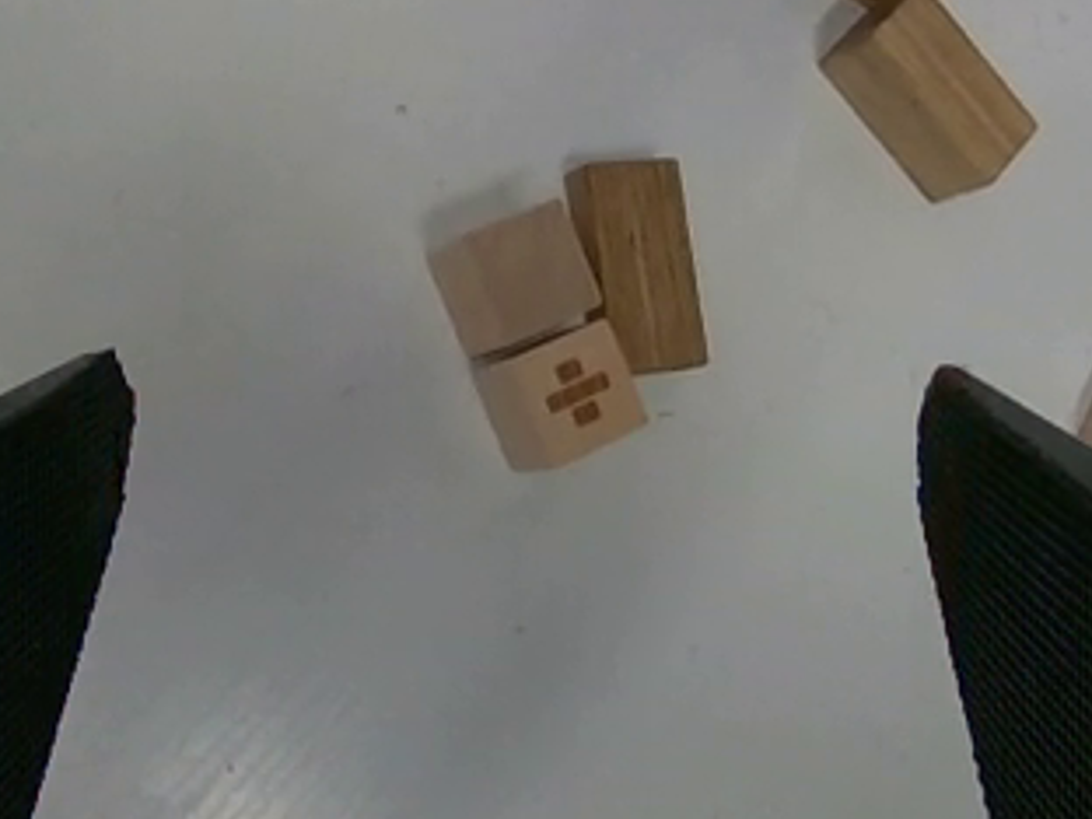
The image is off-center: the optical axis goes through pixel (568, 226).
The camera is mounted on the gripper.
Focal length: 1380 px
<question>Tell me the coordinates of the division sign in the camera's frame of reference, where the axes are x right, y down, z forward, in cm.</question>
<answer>0.0, 4.3, 34.8</answer>
